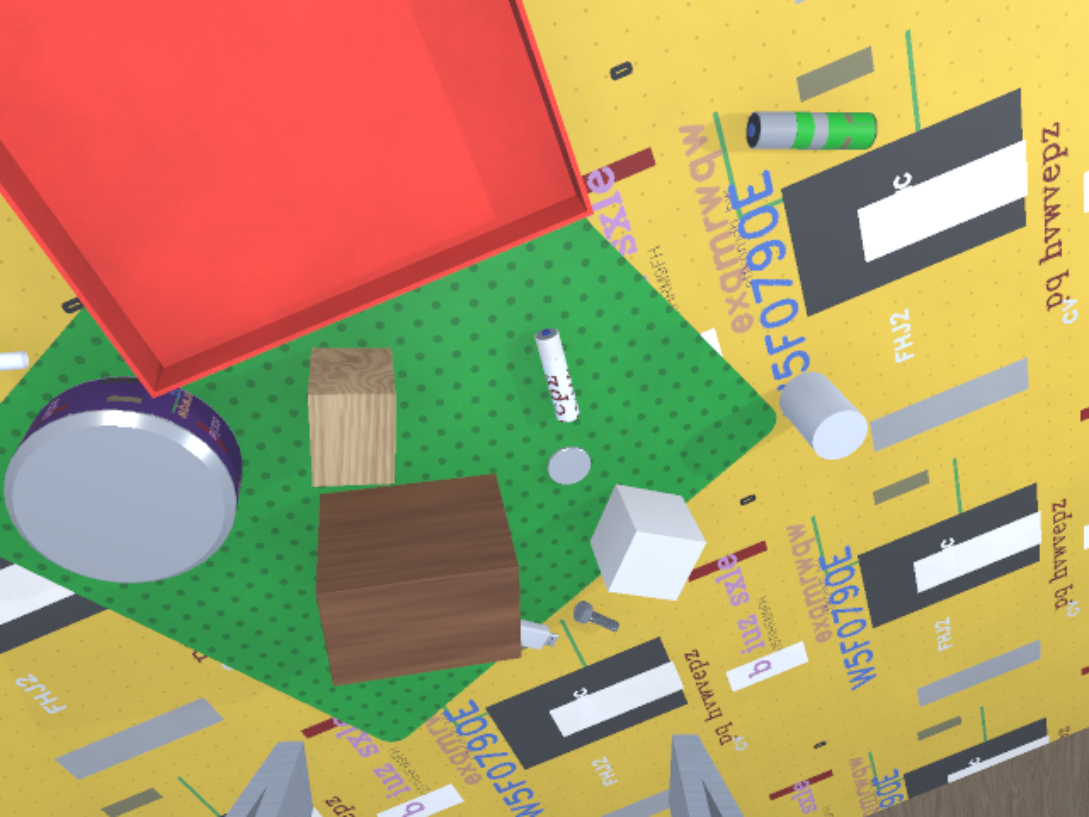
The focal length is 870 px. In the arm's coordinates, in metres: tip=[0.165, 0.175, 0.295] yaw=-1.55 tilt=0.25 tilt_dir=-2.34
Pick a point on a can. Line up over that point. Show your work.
Can: pixel (125, 480)
Spot straight below the gripper: (408, 258)
Error right in the picture ~ -0.117 m
Error up in the picture ~ -0.068 m
Picture right, in the arm's axes = (cos(yaw), sin(yaw)) = (cos(-1.55), sin(-1.55)) = (0.021, -1.000)
Picture up, in the arm's axes = (-sin(yaw), cos(yaw)) = (1.000, 0.021)
Move = error right * picture right + error up * picture up = -0.117 * (0.021, -1.000) + (-0.068) * (1.000, 0.021) = (-0.070, 0.116) m
Goal = tip + move = (0.165, 0.175) + (-0.070, 0.116) = (0.095, 0.291) m
Distance to move = sqrt((-0.070)**2 + 0.116**2) = 0.135 m
Lined up before the move (within 0.02 m)? 0.135 >= 0.02, so no
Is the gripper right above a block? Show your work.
Block: pixel (351, 416)
Spot straight below the gripper: (408, 258)
Error right in the picture ~ -0.029 m
Error up in the picture ~ -0.047 m
Picture right, in the arm's axes = (cos(yaw), sin(yaw)) = (cos(-1.55), sin(-1.55)) = (0.021, -1.000)
Picture up, in the arm's axes = (-sin(yaw), cos(yaw)) = (1.000, 0.021)
Move = error right * picture right + error up * picture up = -0.029 * (0.021, -1.000) + (-0.047) * (1.000, 0.021) = (-0.048, 0.028) m
Goal = tip + move = (0.165, 0.175) + (-0.048, 0.028) = (0.117, 0.203) m
Distance to move = sqrt((-0.048)**2 + 0.028**2) = 0.056 m
Lined up (within 0.02 m)? 0.056 >= 0.02, so no
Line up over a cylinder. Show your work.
Cylinder: pixel (822, 416)
Spot straight below the gripper: (408, 258)
Error right in the picture ~ 0.175 m
Error up in the picture ~ -0.080 m
Picture right, in the arm's axes = (cos(yaw), sin(yaw)) = (cos(-1.55), sin(-1.55)) = (0.021, -1.000)
Picture up, in the arm's axes = (-sin(yaw), cos(yaw)) = (1.000, 0.021)
Move = error right * picture right + error up * picture up = 0.175 * (0.021, -1.000) + (-0.080) * (1.000, 0.021) = (-0.076, -0.177) m
Goal = tip + move = (0.165, 0.175) + (-0.076, -0.177) = (0.089, -0.002) m
Distance to move = sqrt((-0.076)**2 + (-0.177)**2) = 0.193 m
Lined up before the move (within 0.02 m)? 0.193 >= 0.02, so no
